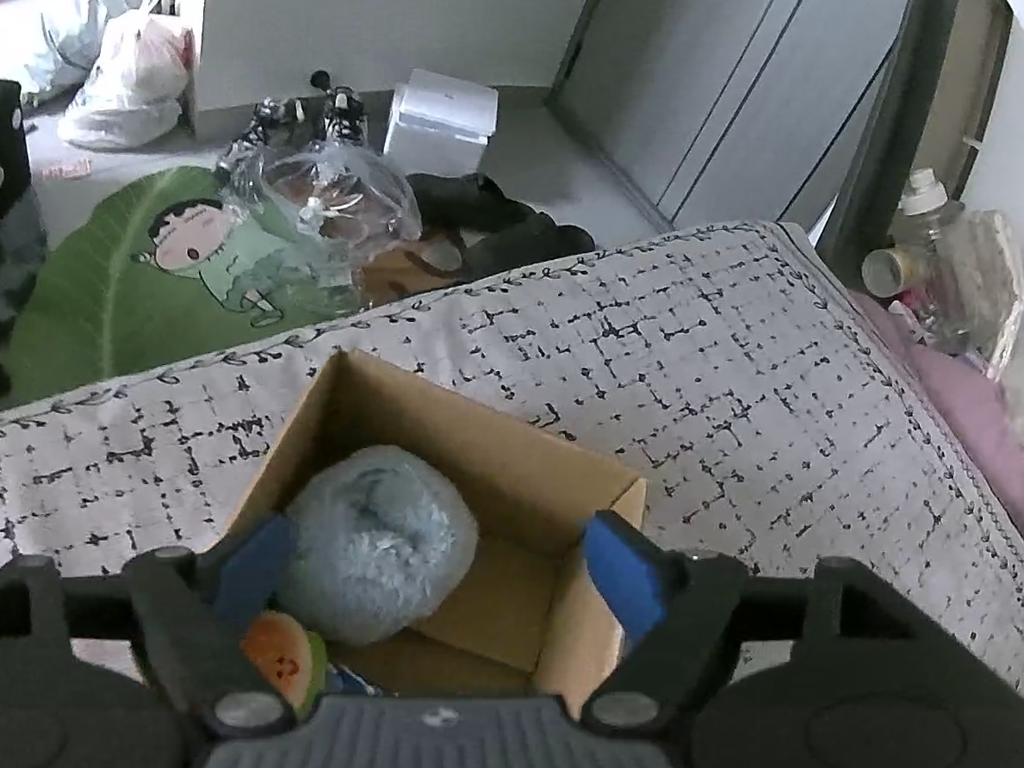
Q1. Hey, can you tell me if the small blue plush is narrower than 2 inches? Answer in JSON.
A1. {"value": false}

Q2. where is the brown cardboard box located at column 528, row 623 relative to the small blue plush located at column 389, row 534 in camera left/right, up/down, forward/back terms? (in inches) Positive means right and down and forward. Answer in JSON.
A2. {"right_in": 2.6, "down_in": 2.5, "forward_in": 2.1}

